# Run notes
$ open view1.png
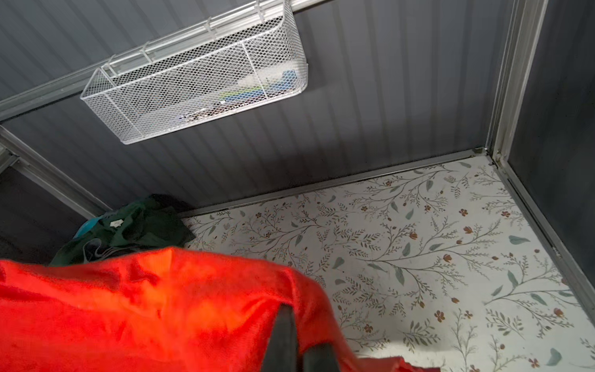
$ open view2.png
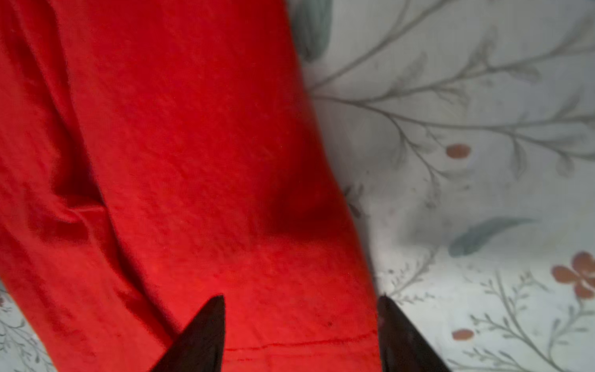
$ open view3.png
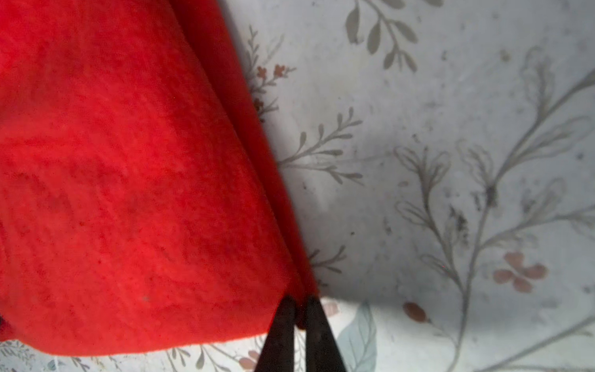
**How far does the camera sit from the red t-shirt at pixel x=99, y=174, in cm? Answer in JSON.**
{"answer_cm": 10.5}

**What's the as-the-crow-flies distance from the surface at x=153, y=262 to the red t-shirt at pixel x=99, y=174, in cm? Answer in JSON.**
{"answer_cm": 3.8}

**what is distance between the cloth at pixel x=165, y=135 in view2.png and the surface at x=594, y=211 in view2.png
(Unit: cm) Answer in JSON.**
{"answer_cm": 16.4}

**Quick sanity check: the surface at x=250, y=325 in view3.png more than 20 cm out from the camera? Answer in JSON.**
{"answer": false}

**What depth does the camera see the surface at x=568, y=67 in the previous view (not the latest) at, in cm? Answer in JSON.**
{"answer_cm": 8.1}

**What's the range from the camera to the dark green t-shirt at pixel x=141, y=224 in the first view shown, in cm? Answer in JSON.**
{"answer_cm": 73.1}

